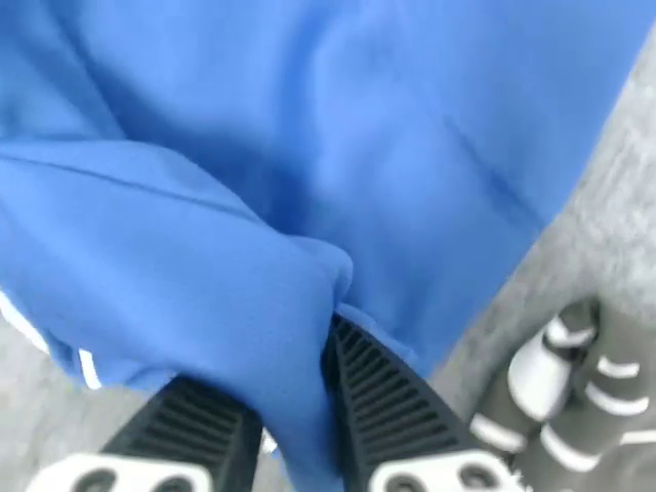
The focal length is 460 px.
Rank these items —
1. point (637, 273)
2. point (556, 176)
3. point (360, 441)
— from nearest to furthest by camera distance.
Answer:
point (360, 441) → point (556, 176) → point (637, 273)

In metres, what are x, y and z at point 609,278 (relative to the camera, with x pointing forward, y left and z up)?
(0.186, -0.109, -0.013)

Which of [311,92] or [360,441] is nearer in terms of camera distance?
[360,441]

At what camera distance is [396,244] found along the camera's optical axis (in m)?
0.156

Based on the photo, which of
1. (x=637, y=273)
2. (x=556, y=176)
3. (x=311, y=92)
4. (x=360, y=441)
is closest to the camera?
(x=360, y=441)

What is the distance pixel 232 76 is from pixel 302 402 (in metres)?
0.096

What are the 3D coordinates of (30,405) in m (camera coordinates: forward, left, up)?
(0.149, 0.099, -0.051)

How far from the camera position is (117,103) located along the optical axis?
0.444 feet

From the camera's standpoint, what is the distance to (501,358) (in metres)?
0.181

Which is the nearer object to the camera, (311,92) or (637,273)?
(311,92)

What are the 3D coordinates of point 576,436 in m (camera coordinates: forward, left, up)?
(0.159, -0.082, -0.065)

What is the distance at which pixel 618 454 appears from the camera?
169 mm

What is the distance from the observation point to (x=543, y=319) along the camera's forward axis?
0.598 ft

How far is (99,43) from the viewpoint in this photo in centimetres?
13.2

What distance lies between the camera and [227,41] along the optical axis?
0.137 meters

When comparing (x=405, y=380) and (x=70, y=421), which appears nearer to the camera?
(x=405, y=380)

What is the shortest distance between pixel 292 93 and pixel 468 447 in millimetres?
109

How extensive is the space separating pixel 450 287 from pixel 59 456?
143 mm

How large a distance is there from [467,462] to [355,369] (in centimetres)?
3.4

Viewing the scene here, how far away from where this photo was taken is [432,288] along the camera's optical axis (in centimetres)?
16.1

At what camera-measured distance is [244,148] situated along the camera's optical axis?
0.470ft

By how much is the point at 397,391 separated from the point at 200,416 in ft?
0.128

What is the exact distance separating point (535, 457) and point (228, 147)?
0.150 m
